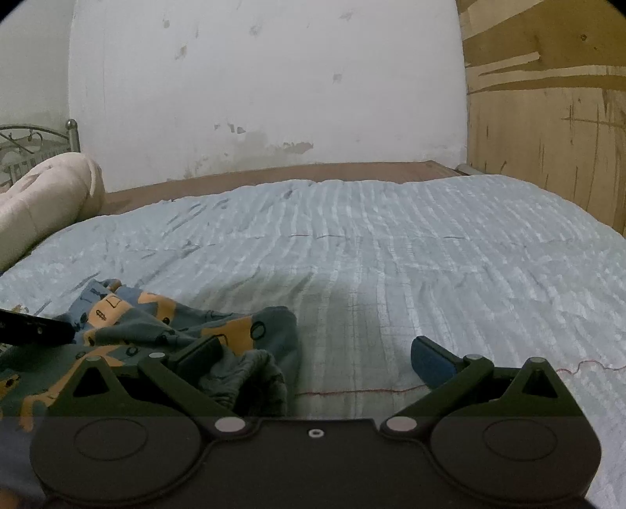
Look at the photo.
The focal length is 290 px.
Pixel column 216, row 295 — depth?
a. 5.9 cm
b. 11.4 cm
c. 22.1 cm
c
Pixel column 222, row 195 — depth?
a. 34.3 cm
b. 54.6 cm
b
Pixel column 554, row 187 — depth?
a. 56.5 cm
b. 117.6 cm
a
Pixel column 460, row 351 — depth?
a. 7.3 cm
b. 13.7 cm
b
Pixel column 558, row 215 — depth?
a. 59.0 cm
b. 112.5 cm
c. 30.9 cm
c
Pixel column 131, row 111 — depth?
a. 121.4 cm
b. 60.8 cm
a
